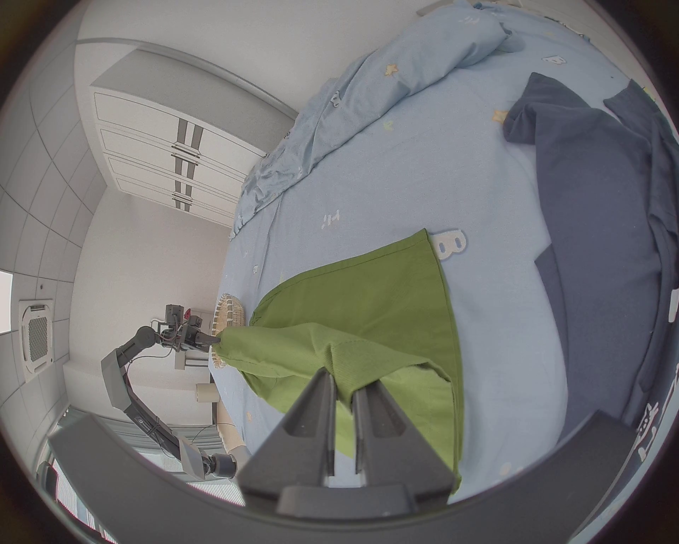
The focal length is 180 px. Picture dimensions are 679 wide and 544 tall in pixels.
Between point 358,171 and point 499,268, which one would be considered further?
point 358,171

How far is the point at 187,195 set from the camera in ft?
4.996

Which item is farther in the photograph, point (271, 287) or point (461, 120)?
point (271, 287)

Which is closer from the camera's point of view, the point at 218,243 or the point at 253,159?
the point at 253,159

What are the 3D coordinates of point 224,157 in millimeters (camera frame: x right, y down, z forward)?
(-839, -850, 1082)

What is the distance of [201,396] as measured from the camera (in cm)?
219.3

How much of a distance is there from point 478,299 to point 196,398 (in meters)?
3.855

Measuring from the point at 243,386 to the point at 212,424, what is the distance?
3.781 m

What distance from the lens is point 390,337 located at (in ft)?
0.655

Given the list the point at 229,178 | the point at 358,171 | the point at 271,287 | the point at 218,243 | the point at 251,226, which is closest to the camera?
the point at 358,171

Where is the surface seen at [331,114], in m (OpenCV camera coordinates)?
(-0.018, -0.419, 0.395)

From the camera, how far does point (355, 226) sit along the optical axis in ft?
0.996

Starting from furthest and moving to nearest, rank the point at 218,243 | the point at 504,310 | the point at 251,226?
the point at 218,243, the point at 251,226, the point at 504,310

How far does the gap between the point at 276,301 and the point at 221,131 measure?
1220 mm

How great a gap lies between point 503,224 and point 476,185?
0.059m

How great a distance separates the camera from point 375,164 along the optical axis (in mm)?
305

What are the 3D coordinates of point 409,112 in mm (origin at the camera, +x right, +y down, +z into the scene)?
(138, -309, 271)

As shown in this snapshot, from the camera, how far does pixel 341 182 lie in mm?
368

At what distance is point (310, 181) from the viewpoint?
48.0 cm

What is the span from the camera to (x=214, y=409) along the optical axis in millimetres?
2544

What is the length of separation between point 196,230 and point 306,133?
2465 millimetres

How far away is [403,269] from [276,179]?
0.618 m

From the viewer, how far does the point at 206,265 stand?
236.6cm
